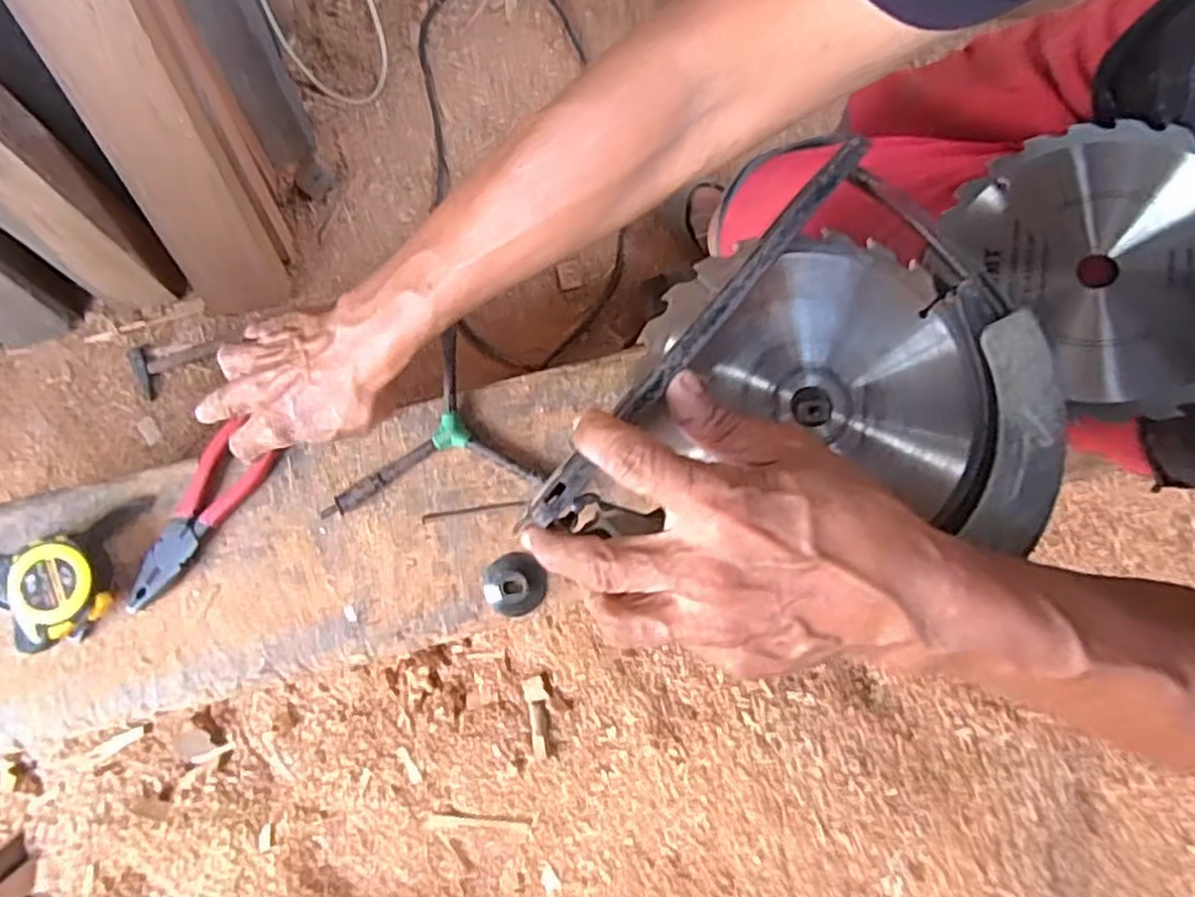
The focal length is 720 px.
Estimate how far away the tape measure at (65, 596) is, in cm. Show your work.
Opposite edges: (2, 609), (102, 571)
Physical size: about 7.7 cm
Apparent size = sqrt((102 - 2)^2 + (609 - 571)^2) = 107 px
Depth = focal length * physical size / apparent size = 720 * 7.7 / 107 = 51.8 cm
